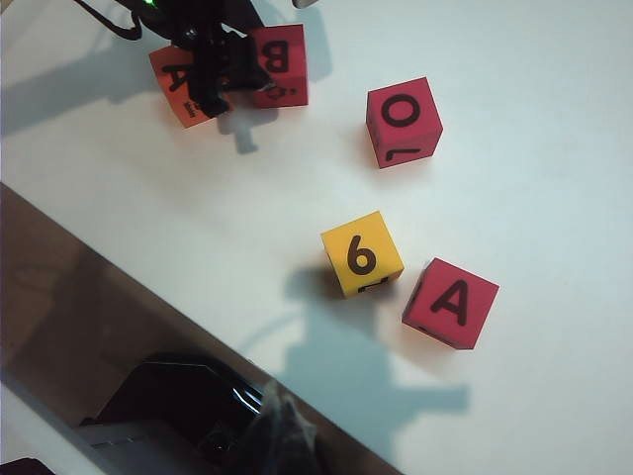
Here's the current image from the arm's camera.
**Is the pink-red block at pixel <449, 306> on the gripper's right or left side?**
Easy: right.

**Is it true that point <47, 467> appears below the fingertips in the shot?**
Yes.

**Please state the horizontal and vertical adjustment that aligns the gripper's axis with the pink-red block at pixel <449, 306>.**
Shift 10 cm right and 13 cm down.

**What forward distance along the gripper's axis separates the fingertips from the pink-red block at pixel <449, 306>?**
That'd be 19 cm.

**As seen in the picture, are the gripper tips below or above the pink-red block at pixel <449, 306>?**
The gripper tips appear below the pink-red block at pixel <449, 306> in the picture.

